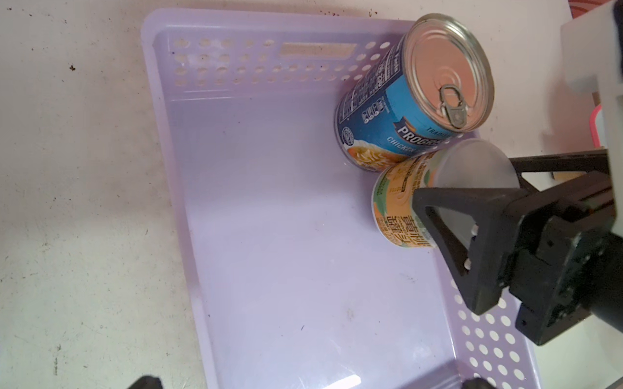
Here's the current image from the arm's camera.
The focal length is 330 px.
distance from the blue-labelled can at (388, 117) to the lilac slotted plastic basket at (235, 61) is roughly 12.1 cm
The scene depth at the blue-labelled can at (388, 117) is 25.7 cm.
The distance between the lens and the lilac slotted plastic basket at (235, 61) is 24.4 cm.
The depth of the white-lidded yellow tin at (398, 208) is 27.1 cm.
